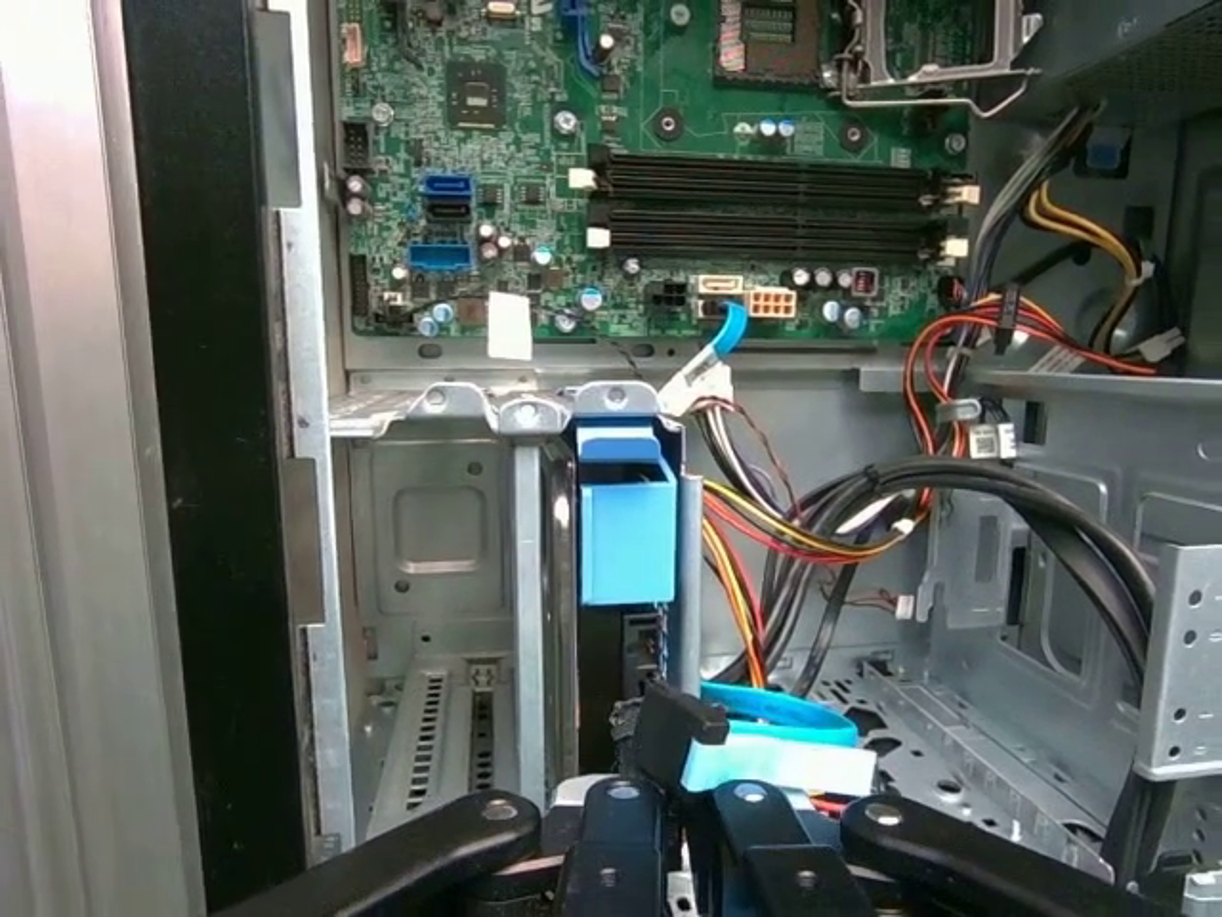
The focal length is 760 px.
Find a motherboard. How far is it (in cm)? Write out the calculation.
Position in the image: (625, 163)
Edge pixels: (340, 170), (963, 170)
Span in the image = 963 - 340 = 623 px
True span ≈ 24.4 cm
Depth = focal length · true span / span in the image = 760 · 24.4 / 623 = 29.8 cm
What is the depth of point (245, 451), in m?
0.132
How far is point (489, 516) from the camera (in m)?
0.316
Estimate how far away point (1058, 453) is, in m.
0.264
